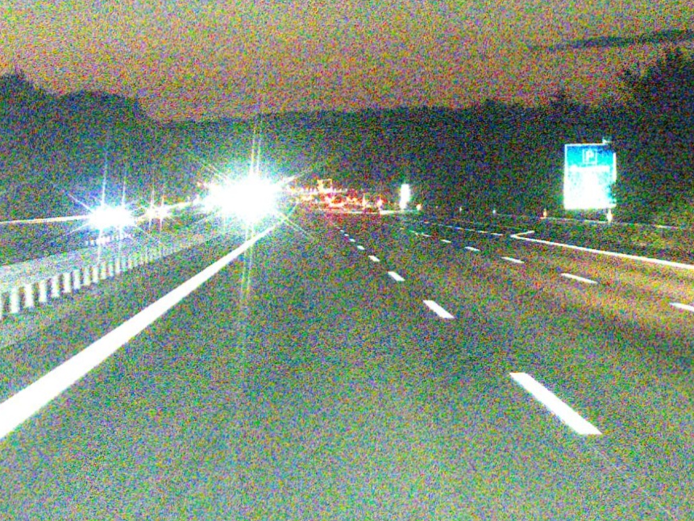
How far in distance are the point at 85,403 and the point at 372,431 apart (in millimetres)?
2691

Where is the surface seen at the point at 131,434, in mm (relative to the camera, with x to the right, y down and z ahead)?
(-1400, 1125, 17998)

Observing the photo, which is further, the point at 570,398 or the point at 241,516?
the point at 570,398

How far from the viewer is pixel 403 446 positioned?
672 inches

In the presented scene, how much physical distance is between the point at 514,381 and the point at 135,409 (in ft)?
15.6

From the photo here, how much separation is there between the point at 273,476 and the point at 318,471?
42cm

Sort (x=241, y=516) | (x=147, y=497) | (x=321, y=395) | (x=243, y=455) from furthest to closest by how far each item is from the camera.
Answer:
(x=321, y=395), (x=243, y=455), (x=147, y=497), (x=241, y=516)

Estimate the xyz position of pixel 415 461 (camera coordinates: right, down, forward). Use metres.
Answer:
(0.40, 1.17, 16.15)

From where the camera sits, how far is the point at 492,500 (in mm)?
13976

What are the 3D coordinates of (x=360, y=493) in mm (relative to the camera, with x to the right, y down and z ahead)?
(69, 1201, 14368)

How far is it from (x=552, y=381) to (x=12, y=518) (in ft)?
34.6

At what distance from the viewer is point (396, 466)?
52.0 feet

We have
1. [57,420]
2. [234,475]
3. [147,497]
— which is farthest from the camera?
[57,420]

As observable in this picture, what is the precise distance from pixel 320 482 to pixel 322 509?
1299mm

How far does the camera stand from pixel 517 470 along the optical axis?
1561 centimetres

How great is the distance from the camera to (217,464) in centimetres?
1582

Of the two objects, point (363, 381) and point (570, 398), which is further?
point (363, 381)

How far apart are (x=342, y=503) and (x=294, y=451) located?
2.78m

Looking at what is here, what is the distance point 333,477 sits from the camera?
1505 centimetres

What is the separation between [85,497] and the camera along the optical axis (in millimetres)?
13901

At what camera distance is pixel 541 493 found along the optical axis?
47.6ft

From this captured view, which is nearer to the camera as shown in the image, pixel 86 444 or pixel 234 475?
pixel 234 475

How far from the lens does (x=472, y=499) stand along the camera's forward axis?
1418 centimetres
